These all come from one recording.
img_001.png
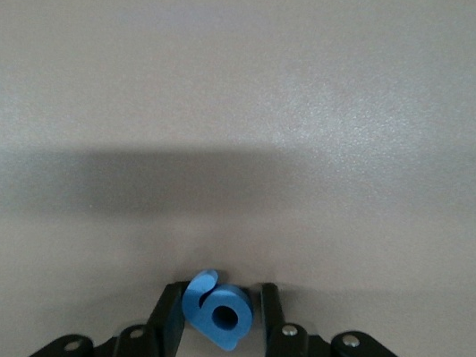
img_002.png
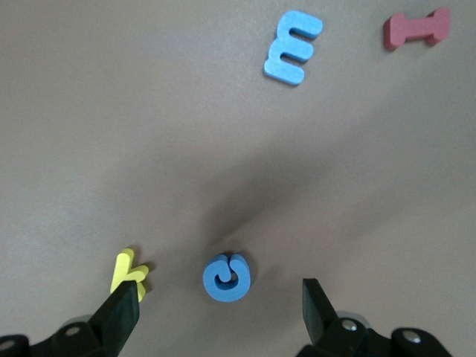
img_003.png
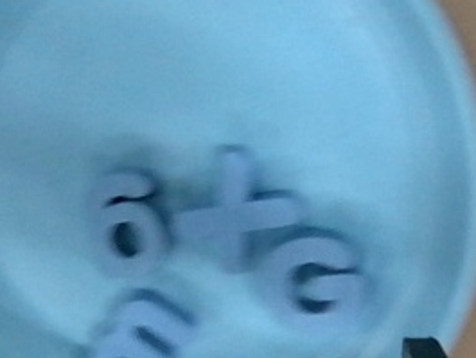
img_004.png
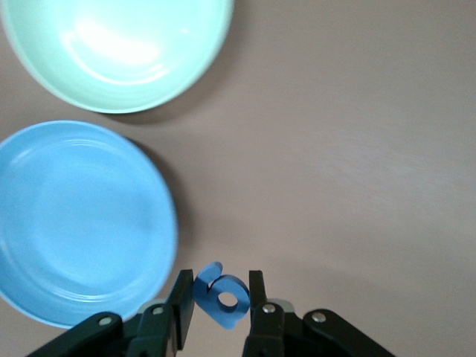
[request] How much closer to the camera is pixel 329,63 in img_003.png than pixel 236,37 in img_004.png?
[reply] 0.066 metres
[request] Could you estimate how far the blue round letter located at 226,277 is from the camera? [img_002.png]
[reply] 0.190 metres
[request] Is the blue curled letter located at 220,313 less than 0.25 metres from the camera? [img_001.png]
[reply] yes
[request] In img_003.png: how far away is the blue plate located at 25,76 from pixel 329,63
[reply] 0.096 metres
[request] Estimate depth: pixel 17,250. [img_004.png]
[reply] 0.296 metres
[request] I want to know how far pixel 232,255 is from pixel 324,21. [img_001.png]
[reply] 0.110 metres
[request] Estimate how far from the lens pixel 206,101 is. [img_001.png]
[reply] 0.152 metres
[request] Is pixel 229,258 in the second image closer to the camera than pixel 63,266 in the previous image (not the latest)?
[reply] yes
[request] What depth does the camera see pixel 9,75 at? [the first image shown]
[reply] 0.154 metres
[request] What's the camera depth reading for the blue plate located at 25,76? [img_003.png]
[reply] 0.220 metres
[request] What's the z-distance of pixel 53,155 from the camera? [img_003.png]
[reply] 0.226 metres
